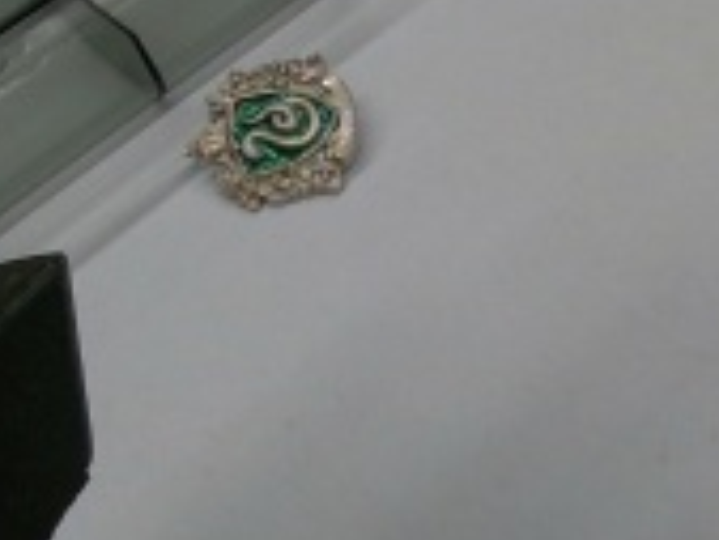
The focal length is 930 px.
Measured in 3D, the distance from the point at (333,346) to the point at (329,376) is 0.007 m.
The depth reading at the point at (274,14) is 0.243 m.
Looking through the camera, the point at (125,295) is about 0.207 m away.
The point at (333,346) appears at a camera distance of 0.186 m.
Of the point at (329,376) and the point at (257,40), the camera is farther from the point at (257,40).
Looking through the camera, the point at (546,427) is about 0.164 m away.
